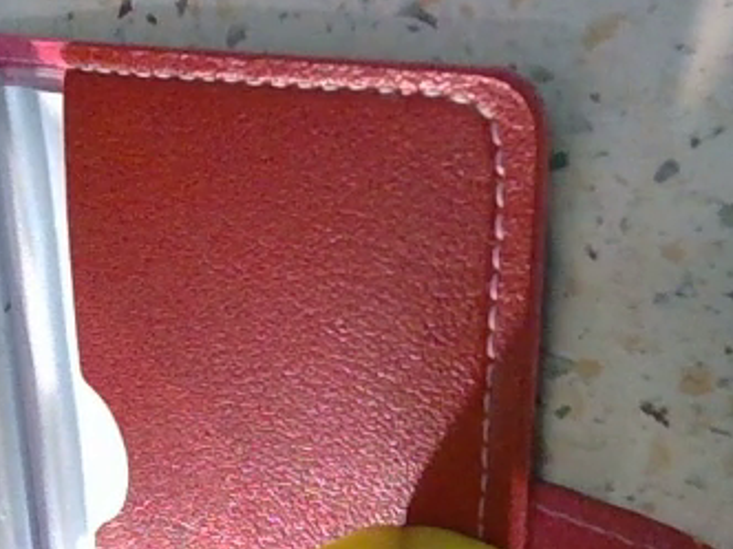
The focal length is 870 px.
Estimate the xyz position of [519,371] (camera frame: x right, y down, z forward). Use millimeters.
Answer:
(14, 9, 81)

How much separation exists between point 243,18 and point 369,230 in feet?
0.093

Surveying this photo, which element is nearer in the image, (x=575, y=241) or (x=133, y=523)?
(x=575, y=241)

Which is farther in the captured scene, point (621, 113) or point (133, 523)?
point (133, 523)

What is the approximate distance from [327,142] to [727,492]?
50 millimetres

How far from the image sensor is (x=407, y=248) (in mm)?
83

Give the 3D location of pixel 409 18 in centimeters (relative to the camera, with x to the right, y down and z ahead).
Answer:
(0.4, -2.5, 8.3)

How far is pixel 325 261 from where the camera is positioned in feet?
0.291

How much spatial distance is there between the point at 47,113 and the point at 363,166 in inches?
1.81

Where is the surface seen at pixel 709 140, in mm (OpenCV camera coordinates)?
(29, -11, 71)

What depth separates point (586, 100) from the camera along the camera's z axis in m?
0.076

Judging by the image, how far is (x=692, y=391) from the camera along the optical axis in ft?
0.253

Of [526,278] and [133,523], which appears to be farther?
[133,523]

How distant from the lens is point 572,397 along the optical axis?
84mm

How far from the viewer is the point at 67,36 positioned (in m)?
0.108

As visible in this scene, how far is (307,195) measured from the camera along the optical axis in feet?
0.288

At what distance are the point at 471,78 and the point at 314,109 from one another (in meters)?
0.017

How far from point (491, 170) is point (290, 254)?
0.025 metres

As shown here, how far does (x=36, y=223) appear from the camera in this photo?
0.113m

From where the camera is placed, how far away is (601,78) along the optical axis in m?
0.074

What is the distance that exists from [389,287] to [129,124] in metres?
0.037
